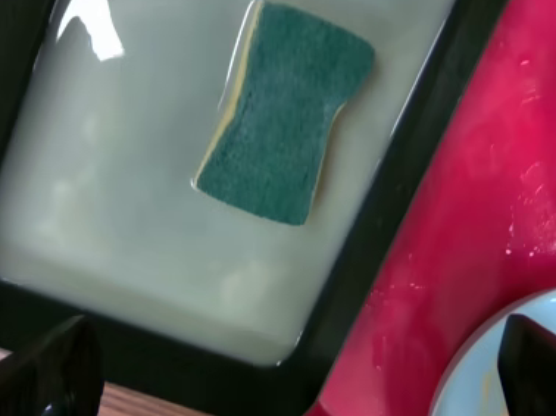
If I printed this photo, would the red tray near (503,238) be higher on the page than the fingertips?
Yep
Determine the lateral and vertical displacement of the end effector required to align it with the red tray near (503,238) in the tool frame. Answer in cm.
11.2 centimeters right; 7.5 centimeters down
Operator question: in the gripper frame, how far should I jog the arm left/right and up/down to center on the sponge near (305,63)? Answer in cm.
0.2 centimeters right; 2.4 centimeters up
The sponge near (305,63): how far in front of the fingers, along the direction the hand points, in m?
0.134 meters
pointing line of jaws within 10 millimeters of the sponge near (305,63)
Nope
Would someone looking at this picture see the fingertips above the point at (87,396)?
Yep
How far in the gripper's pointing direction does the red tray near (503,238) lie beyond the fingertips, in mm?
149 millimeters
